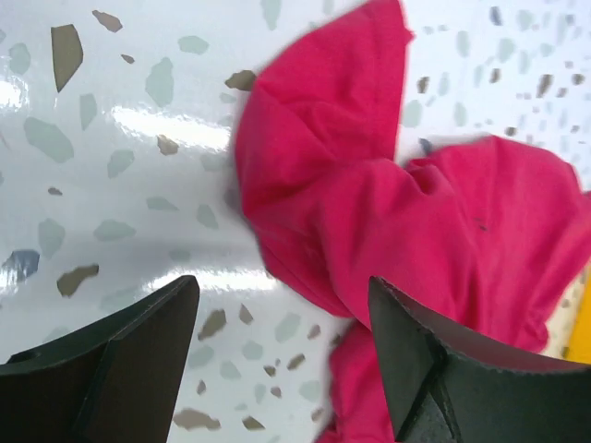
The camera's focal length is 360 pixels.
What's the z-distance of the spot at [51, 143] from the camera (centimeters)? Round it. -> About 15 centimeters
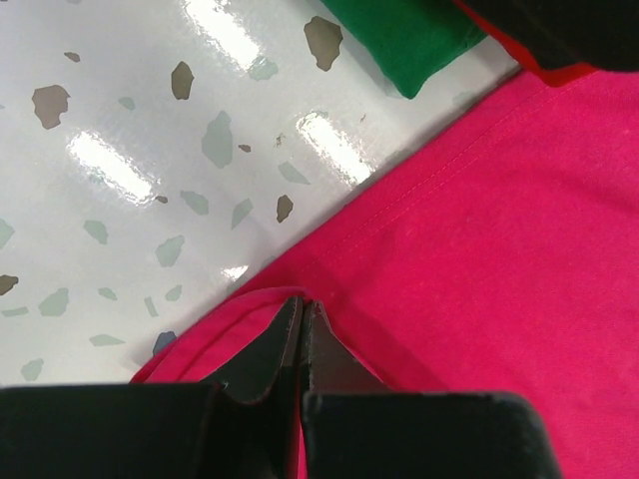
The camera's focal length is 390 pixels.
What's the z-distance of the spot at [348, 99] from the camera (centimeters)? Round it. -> About 16 centimeters
